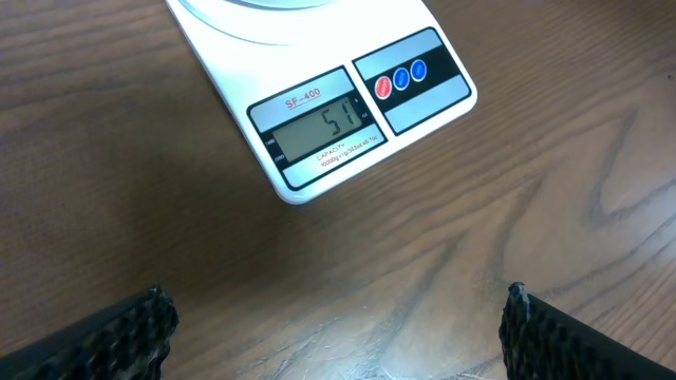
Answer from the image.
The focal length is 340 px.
In the camera picture, the vertical way to aim at the display at (334, 119) is up.
Moving straight along its axis, the tool tip reaches the level of the scale at (339, 74) after 14.9 cm.
The left/right gap between the gripper fingers and the display at (334, 119) measures 0.3 cm left.
